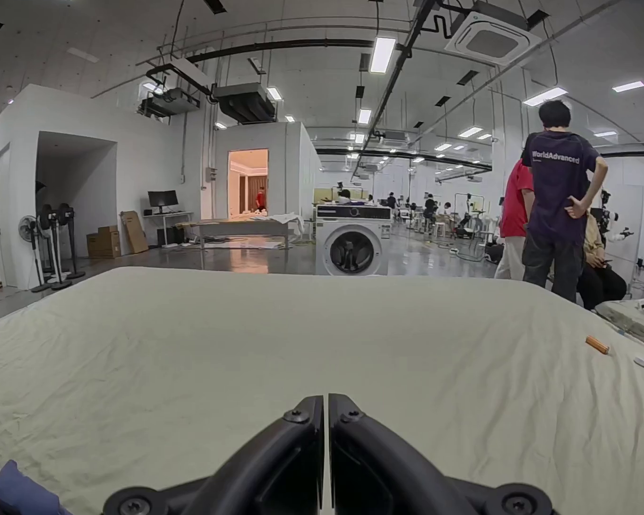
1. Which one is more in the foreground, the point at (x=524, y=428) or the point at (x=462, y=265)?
The point at (x=524, y=428)
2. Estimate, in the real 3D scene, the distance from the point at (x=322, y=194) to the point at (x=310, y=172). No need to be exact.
0.8 m
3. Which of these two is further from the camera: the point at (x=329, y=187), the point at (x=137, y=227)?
The point at (x=329, y=187)
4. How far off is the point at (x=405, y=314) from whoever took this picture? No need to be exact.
0.7 m
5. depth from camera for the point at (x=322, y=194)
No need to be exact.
7.7 m
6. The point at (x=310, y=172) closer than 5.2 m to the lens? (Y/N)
N
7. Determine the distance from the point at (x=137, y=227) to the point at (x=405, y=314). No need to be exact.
5.9 m
